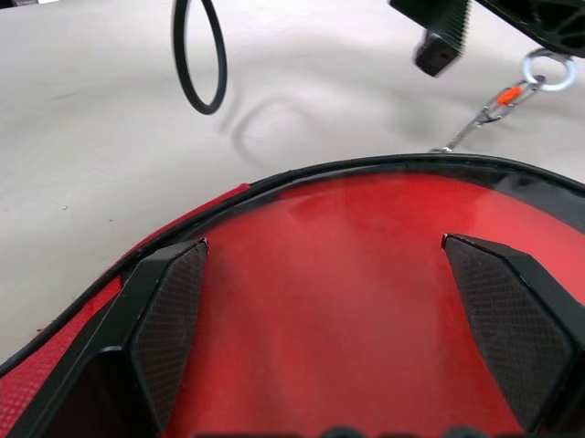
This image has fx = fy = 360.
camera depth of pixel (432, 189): 13.1 centimetres
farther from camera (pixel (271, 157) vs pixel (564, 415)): Pixel (271, 157)
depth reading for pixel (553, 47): 12.9 centimetres
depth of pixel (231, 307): 10.0 centimetres
